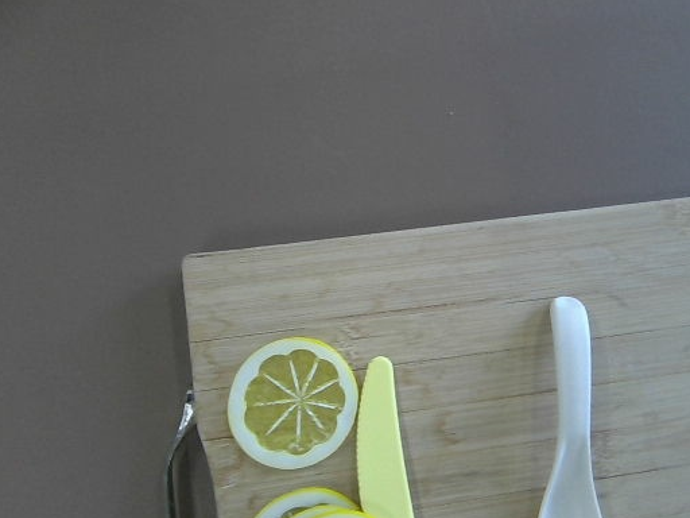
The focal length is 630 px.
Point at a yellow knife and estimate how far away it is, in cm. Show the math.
Location: (384, 494)
Endpoints: (359, 480), (406, 472)
Size in the image = √((406 − 359)² + (480 − 472)²) = 48 px
True size ≈ 2.2 cm
Depth = focal length × true size ÷ size in the image = 630 × 2.2 ÷ 48 = 28.9 cm
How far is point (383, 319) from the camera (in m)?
0.30
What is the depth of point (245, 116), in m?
0.32
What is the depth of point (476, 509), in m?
0.30
